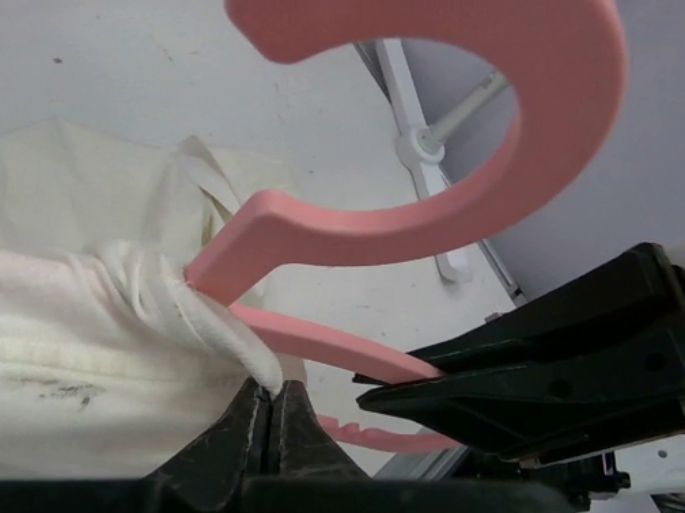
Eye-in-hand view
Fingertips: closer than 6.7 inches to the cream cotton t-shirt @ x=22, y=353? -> yep
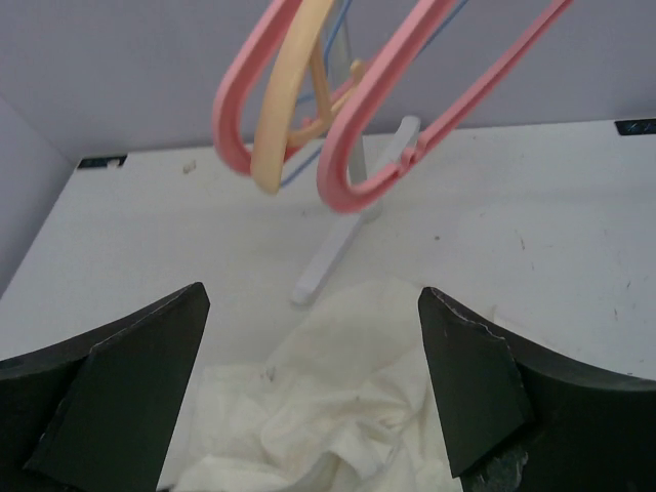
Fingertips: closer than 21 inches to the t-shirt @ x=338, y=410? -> yep
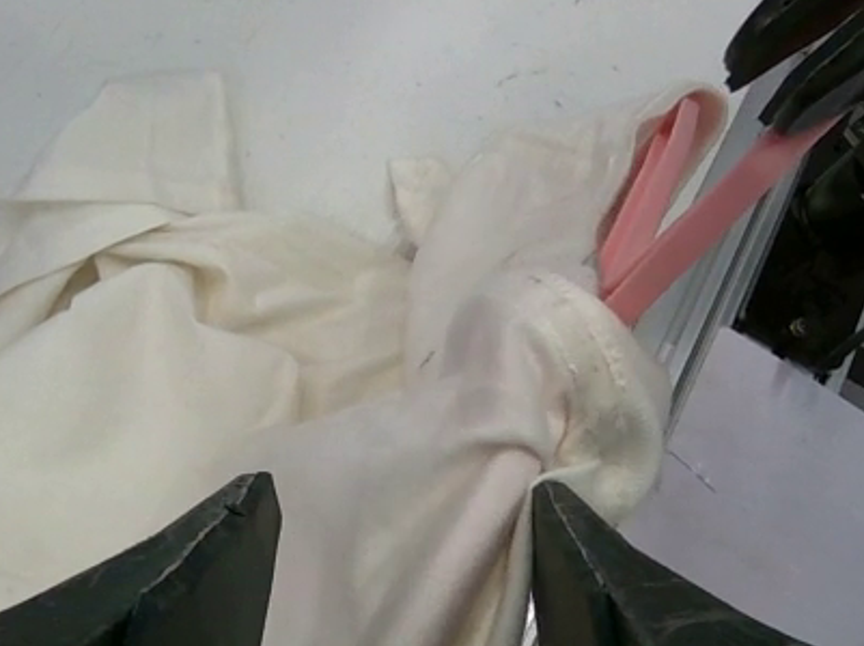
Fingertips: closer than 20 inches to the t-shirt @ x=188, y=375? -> yep
